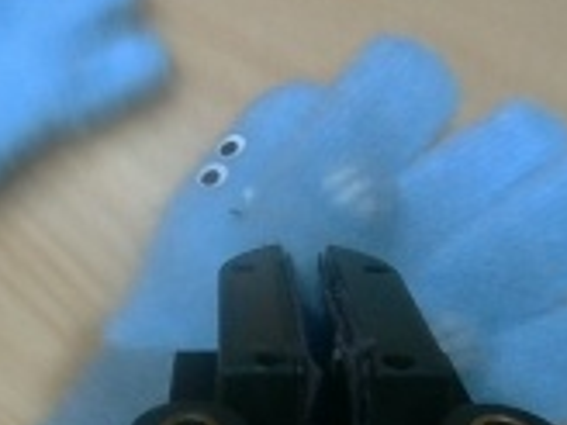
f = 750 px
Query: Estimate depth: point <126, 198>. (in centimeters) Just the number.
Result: 16.2
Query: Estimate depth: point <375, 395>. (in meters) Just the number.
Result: 0.076
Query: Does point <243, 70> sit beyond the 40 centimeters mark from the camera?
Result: no
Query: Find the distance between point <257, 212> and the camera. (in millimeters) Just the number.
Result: 152
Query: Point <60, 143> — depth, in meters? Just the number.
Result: 0.169
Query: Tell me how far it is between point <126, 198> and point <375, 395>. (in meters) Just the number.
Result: 0.099
